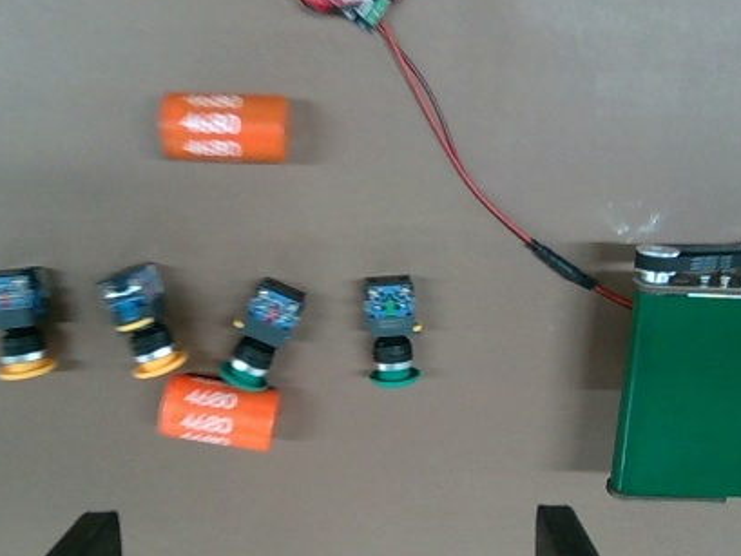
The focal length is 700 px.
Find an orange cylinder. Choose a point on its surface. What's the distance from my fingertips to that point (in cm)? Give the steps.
Where the fingertips would meet: at (333, 525), depth ≈ 16.4 cm
Orange cylinder: at (203, 125), depth ≈ 45.6 cm
Ahead = object depth - fingertip depth = 45.6 - 16.4 = 29.2 cm
Right of the fingertips ≈ -10.2 cm
Down from the fingertips ≈ -14.9 cm
Straight-line distance = sqrt(ahead^2 + right^2 + down^2) = sqrt(29.2^2 + (-10.2)^2 + (-14.9)^2) = 34.3 cm
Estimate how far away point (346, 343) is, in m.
0.540
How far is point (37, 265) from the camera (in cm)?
52.2
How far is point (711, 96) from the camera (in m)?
0.497
